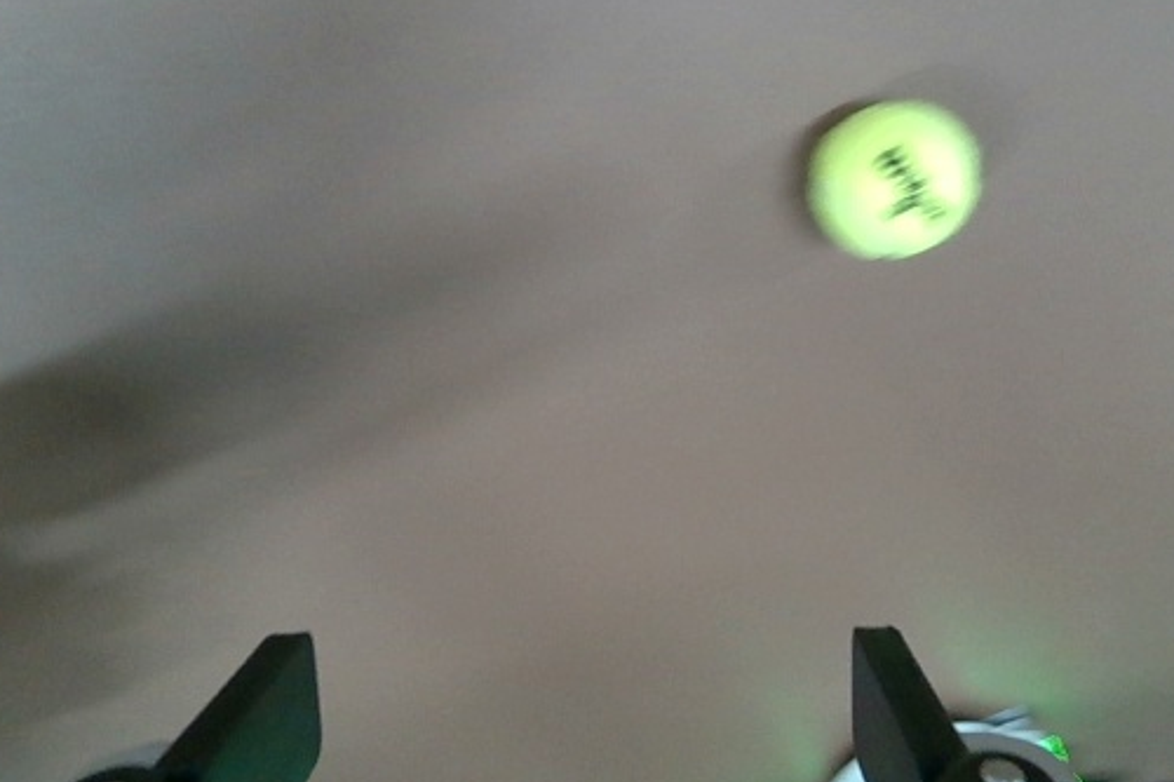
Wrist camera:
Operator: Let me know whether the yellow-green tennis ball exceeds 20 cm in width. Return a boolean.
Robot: False
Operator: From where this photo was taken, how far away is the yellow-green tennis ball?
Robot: 37.8 cm.
